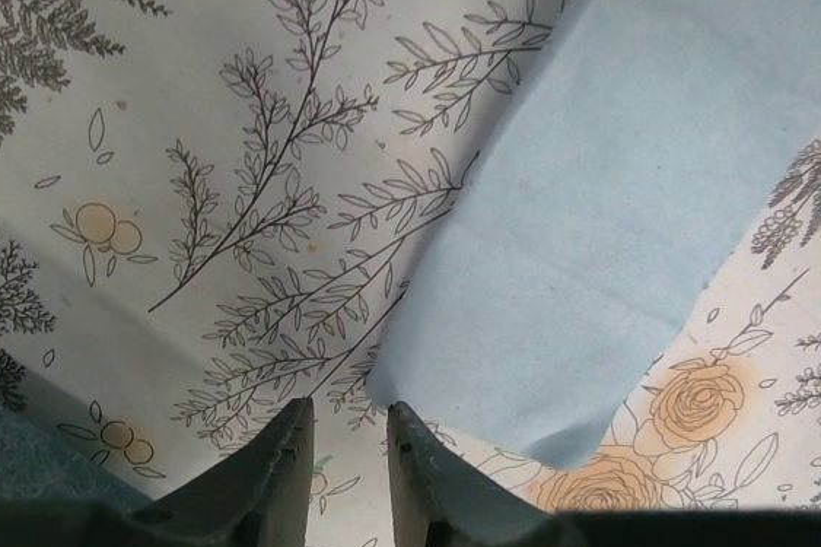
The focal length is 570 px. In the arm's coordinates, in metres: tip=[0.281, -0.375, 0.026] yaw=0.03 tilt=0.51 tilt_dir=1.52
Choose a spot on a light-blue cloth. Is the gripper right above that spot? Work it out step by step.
Light-blue cloth: at (651, 133)
Going straight down, the gripper lands at: (348, 393)
Gap right in the image ≈ 0.072 m
Gap up in the image ≈ 0.070 m
Image right, in the arm's axes = (cos(yaw), sin(yaw)) = (cos(0.03), sin(0.03)) = (1.000, 0.030)
Image up, in the arm's axes = (-sin(yaw), cos(yaw)) = (-0.030, 1.000)
Move = gap right × image right + gap up × image up = 0.072 × (1.000, 0.030) + 0.070 × (-0.030, 1.000) = (0.070, 0.072) m
Target = tip + move = (0.281, -0.375) + (0.070, 0.072) = (0.351, -0.303) m
Length of the move = √(0.070² + 0.072²) = 0.100 m
Lined up (within 0.02 m)? 0.100 ≥ 0.02, so no
